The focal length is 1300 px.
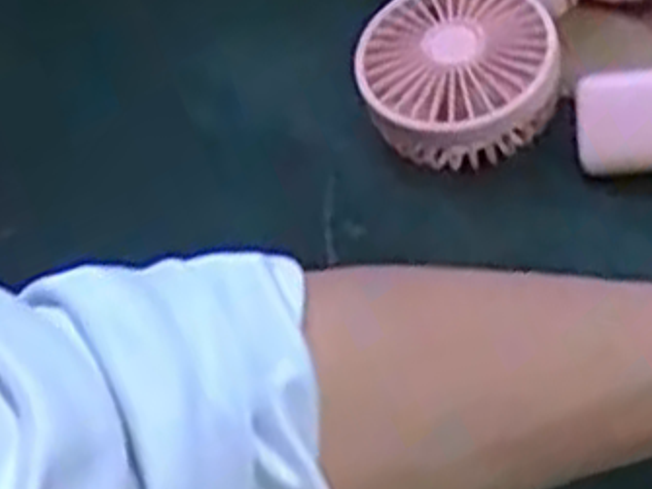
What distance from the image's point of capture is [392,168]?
564 mm

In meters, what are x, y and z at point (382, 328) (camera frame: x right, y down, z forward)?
(0.014, 0.020, 0.317)

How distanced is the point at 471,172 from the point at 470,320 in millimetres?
232

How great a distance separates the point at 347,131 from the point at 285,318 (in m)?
0.27

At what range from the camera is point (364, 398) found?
0.32 m

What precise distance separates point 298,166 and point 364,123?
4.5 centimetres

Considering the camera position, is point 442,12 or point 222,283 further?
point 442,12

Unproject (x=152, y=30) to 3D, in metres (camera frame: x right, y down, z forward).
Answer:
(-0.102, -0.127, 0.784)

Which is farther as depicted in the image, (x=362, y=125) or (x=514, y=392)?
(x=362, y=125)

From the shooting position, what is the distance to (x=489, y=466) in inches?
13.61

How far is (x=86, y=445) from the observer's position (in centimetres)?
27.3

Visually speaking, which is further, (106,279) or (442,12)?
(442,12)

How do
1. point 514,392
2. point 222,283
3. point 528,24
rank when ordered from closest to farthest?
point 222,283 < point 514,392 < point 528,24

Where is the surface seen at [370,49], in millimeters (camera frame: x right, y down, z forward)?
(19, -83, 551)

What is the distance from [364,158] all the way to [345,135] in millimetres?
13

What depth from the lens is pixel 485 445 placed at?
33.9 cm

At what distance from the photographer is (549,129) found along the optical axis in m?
0.55

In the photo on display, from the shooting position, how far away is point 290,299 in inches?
11.97

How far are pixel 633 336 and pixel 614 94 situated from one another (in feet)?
0.63

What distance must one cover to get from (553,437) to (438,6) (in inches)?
10.27

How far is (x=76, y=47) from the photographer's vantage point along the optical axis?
0.79 meters

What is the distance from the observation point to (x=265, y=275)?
0.31 m

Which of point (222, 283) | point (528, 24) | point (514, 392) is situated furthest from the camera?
point (528, 24)
